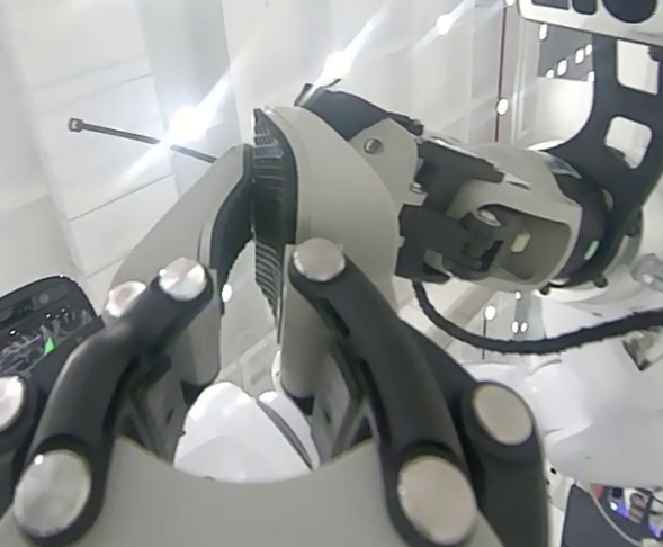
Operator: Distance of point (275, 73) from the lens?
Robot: around 3.397 meters
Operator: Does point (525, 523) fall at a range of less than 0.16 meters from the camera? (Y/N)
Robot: Y
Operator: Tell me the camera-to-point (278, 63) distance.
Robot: around 3.369 meters
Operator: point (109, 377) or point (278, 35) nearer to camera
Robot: point (109, 377)
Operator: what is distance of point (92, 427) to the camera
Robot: around 0.072 meters
